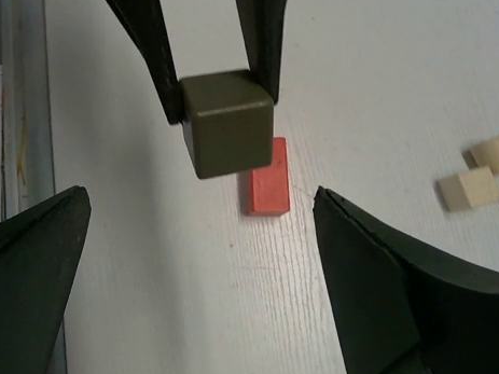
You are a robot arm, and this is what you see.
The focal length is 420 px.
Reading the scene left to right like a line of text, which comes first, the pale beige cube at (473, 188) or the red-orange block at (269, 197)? the red-orange block
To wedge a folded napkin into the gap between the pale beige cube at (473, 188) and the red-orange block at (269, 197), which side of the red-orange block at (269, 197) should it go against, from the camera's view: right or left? right
